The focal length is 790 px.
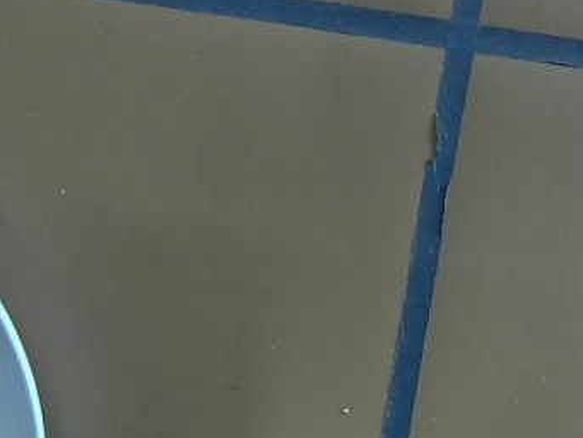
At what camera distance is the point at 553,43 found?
0.284 meters

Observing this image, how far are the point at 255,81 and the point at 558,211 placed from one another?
119mm

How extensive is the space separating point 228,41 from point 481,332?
140 mm

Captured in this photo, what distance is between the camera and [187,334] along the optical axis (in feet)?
0.961

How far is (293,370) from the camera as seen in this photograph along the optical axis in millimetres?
290

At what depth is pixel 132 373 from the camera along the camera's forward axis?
29.5 centimetres

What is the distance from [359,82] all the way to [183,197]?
7.6cm

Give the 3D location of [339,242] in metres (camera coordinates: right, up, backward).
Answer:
(0.018, -0.008, -0.289)

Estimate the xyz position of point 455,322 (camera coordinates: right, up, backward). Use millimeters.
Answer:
(60, -38, -286)

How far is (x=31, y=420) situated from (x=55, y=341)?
0.033 metres

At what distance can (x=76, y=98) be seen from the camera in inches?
11.65

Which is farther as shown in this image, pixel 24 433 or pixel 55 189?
pixel 55 189

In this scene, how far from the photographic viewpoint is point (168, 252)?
29.3 centimetres

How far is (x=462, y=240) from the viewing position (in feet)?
0.938

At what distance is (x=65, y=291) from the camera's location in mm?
296

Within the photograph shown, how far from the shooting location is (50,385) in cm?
29.7

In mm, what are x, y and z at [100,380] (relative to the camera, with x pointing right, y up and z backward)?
(-72, -61, -296)

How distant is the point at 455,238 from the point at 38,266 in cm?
15.4
